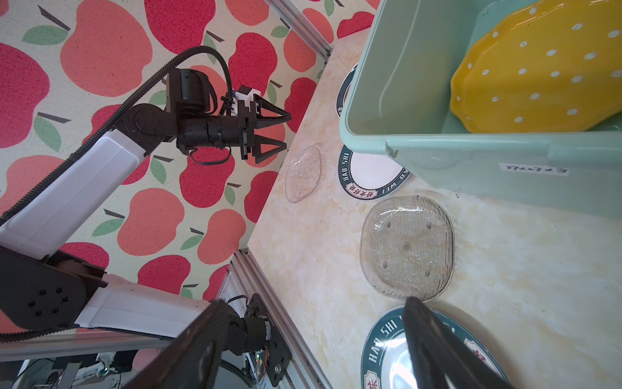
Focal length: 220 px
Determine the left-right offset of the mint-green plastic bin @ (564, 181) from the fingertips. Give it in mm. For the mint-green plastic bin @ (564, 181): 193 millimetres to the right.
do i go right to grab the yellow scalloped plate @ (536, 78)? yes
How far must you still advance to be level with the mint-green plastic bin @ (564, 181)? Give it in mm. Close to 86 millimetres.
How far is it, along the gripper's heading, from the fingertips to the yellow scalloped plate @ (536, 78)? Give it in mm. The yellow scalloped plate @ (536, 78) is 239 millimetres ahead.
